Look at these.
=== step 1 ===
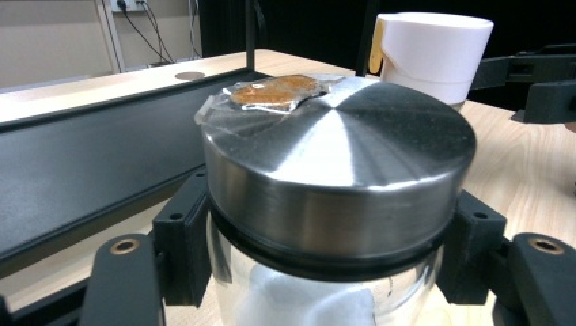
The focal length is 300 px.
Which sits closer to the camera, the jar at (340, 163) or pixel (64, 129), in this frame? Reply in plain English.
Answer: Should be the jar at (340, 163).
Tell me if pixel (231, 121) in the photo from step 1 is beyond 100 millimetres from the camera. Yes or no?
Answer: no
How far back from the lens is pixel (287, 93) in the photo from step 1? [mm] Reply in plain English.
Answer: That's 84 millimetres.
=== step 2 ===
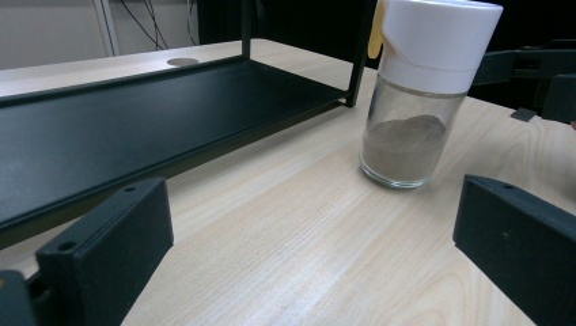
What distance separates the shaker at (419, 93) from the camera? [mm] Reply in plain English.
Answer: The depth is 174 millimetres.
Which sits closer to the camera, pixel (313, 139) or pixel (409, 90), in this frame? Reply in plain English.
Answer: That would be pixel (409, 90).
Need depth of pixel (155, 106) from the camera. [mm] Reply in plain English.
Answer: Roughly 289 millimetres from the viewpoint.
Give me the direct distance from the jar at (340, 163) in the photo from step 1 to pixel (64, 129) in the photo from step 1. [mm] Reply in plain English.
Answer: Somewhere around 314 millimetres.
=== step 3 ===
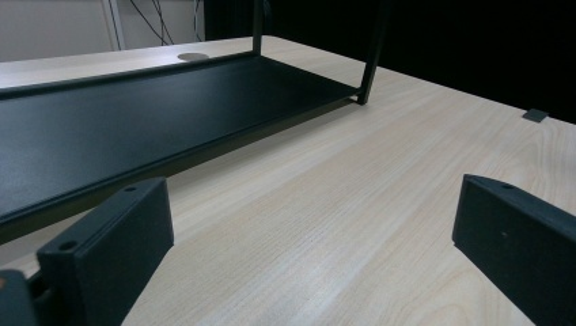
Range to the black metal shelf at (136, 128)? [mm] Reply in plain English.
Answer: The depth is 240 millimetres.
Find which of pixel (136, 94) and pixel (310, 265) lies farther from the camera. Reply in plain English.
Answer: My answer is pixel (136, 94).
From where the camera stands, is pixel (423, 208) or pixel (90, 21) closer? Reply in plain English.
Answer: pixel (423, 208)
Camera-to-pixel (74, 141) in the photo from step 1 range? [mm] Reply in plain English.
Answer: The depth is 260 millimetres.
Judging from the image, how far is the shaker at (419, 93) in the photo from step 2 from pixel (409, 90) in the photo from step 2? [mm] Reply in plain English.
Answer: Close to 6 millimetres.
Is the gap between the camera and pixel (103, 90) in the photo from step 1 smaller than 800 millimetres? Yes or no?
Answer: yes
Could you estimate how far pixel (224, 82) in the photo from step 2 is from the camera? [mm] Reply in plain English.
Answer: Somewhere near 357 millimetres.
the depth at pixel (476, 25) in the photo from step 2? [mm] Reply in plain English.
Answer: About 149 millimetres from the camera.
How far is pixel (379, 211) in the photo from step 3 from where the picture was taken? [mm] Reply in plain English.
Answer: 206 millimetres from the camera.
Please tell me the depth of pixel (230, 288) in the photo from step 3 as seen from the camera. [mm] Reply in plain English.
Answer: Close to 149 millimetres.
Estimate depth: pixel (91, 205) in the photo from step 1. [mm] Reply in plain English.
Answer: Close to 197 millimetres.
